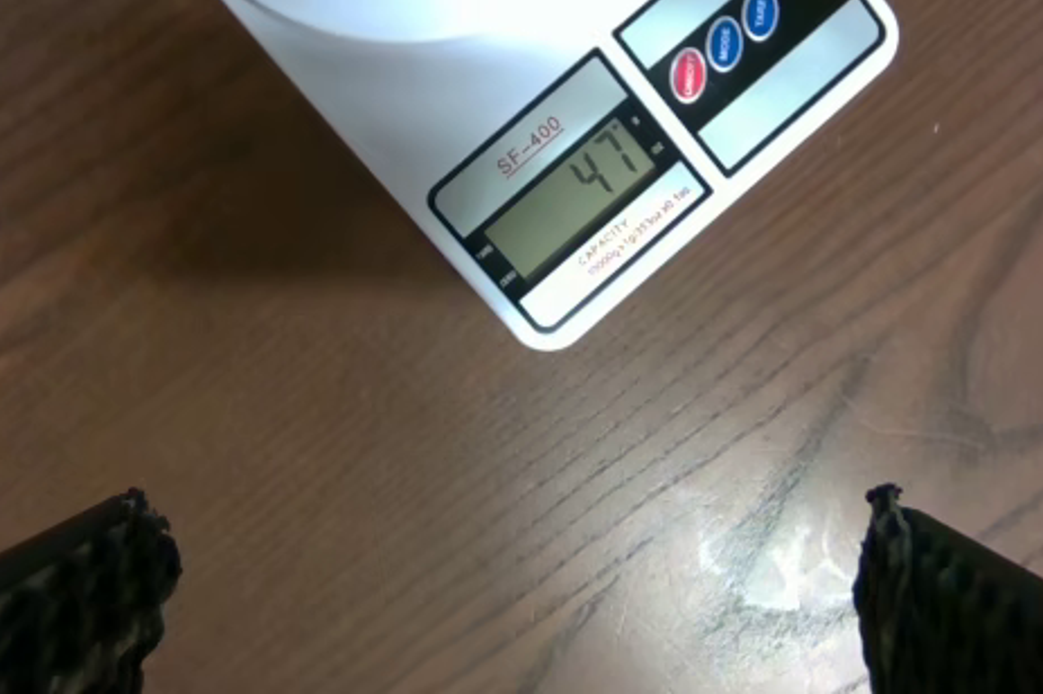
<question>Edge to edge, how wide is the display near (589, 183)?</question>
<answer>1.9 cm wide.</answer>
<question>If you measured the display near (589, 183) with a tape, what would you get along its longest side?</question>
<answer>I'd say 5.1 cm.</answer>
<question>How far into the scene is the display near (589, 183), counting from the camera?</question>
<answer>21.7 cm or so.</answer>
